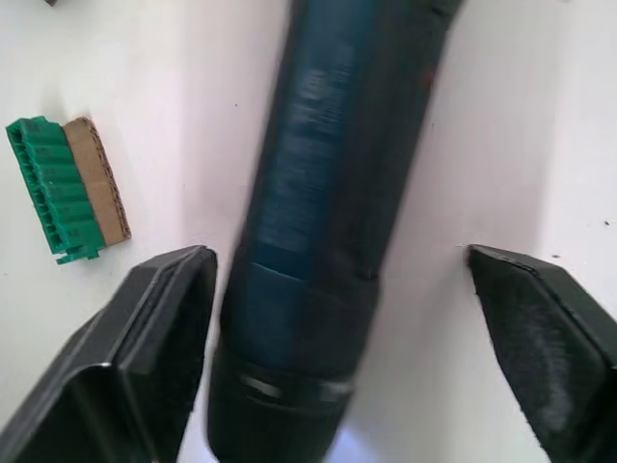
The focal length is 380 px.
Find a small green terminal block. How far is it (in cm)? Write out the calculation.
Pixel: (40, 144)
Opposite edges: (30, 119), (82, 257)
Span in pixels = √((82 - 30)² + (257 - 119)²) = 147 px
Actual span ≈ 4.6 cm
Depth = focal length · actual span / span in pixels = 380 · 4.6 / 147 = 11.9 cm
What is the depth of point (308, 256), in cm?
7.4
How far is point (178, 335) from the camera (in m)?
0.07
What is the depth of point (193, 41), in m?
0.12
